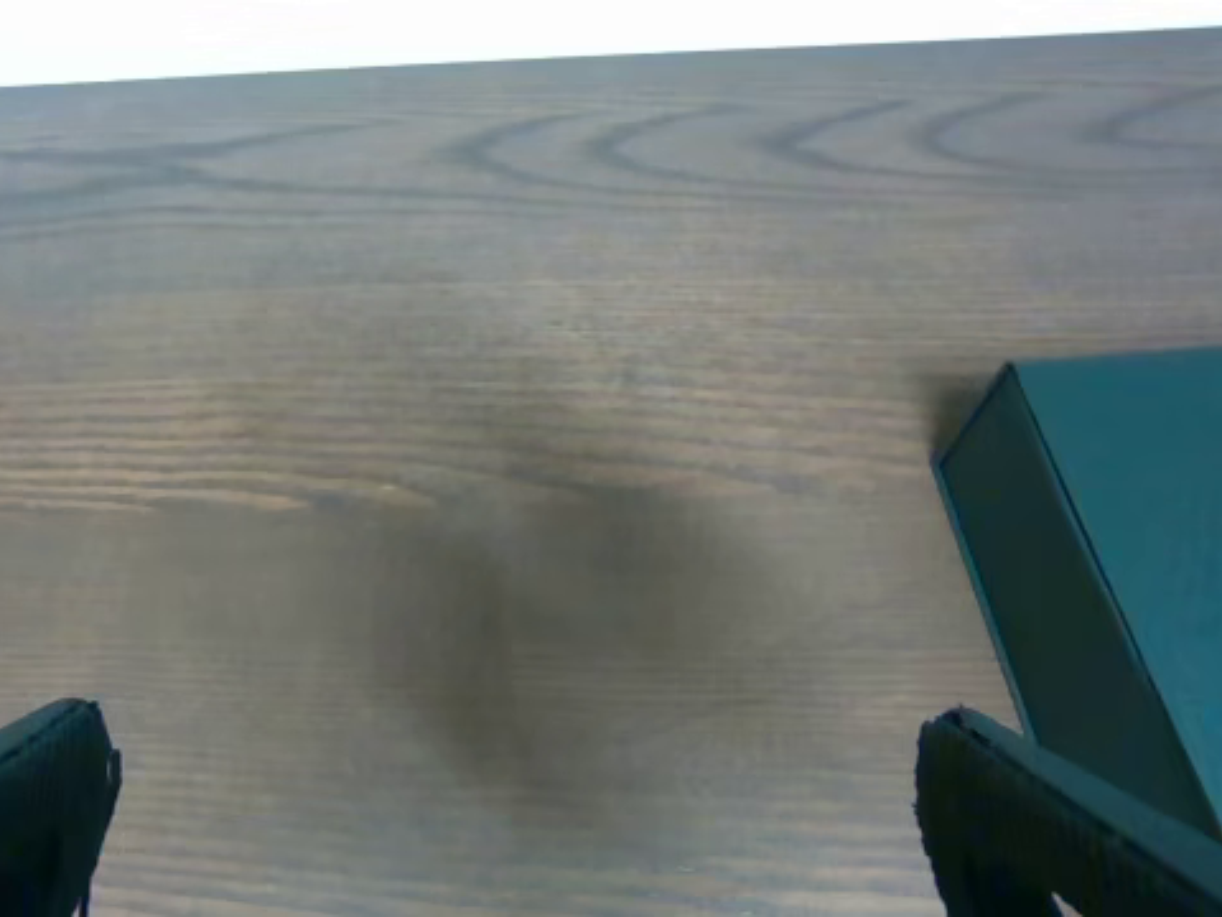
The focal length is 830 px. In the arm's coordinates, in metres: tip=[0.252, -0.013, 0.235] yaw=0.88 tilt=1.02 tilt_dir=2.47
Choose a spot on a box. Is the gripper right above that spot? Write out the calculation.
Box: pixel (1131, 469)
Where the gripper would land: (540, 908)
Offset right in the image: about 0.214 m
Offset up in the image: about 0.132 m
Image right, in the arm's axes = (cos(yaw), sin(yaw)) = (cos(0.88), sin(0.88)) = (0.637, 0.771)
Image up, in the arm's axes = (-sin(yaw), cos(yaw)) = (-0.771, 0.637)
Move = offset right * image right + offset up * image up = 0.214 * (0.637, 0.771) + 0.132 * (-0.771, 0.637) = (0.035, 0.249) m
New position = tip + move = (0.252, -0.013) + (0.035, 0.249) = (0.287, 0.236) m
Distance to move = sqrt(0.035^2 + 0.249^2) = 0.251 m
Lined up (within 0.02 m)? 0.251 >= 0.02, so no
